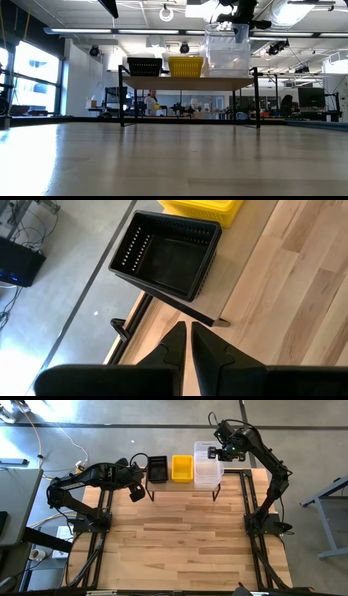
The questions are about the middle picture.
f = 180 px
**How distant is the black basket at x=165, y=254 from the gripper fingertips?**
About 25.3 cm.

